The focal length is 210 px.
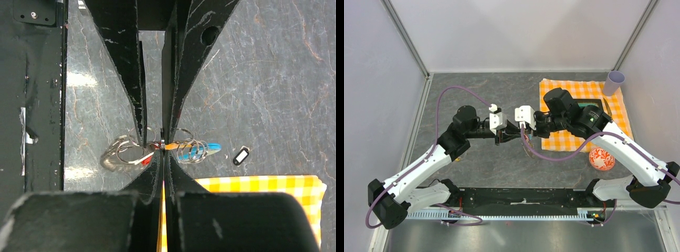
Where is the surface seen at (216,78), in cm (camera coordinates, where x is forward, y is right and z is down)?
(48.0, 11.6, -11.4)

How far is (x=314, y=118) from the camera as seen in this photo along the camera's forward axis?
549mm

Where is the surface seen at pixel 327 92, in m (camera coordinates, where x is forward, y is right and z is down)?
(0.563, 0.446, -0.094)

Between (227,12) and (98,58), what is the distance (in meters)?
0.385

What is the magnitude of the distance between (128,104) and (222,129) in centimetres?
22.0

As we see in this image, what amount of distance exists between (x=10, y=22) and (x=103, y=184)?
35.1 cm

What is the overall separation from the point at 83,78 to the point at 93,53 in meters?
0.055

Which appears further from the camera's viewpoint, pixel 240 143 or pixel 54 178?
pixel 240 143

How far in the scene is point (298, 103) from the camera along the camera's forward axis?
53.7 centimetres

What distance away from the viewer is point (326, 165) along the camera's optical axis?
0.555m

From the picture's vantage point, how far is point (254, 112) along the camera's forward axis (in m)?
0.502

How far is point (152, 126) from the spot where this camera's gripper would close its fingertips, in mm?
293

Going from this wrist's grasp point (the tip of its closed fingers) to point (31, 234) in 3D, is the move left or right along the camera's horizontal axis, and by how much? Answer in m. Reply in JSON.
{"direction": "left", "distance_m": 0.018}

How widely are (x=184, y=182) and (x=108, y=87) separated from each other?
36.9 cm

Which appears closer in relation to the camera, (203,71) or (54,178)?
(54,178)

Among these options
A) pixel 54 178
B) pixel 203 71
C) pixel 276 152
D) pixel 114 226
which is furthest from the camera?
pixel 276 152

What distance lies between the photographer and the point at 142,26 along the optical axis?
137mm

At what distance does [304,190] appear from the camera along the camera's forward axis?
0.524 meters

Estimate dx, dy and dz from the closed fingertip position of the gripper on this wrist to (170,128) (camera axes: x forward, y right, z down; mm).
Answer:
(-15, 4, -19)

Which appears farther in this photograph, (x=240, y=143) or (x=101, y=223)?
(x=240, y=143)

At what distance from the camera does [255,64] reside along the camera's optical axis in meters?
0.507

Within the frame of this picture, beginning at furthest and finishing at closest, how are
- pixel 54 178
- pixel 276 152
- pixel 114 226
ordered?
pixel 276 152 → pixel 54 178 → pixel 114 226

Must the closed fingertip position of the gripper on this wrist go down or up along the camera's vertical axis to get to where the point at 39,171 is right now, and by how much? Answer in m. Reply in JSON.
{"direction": "down", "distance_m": 0.064}

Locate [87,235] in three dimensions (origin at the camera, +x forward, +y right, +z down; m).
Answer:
(0.030, -0.012, 0.016)

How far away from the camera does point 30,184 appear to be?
0.377m

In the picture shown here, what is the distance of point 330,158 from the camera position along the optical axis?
559 mm

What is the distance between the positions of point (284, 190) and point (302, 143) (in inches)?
5.27
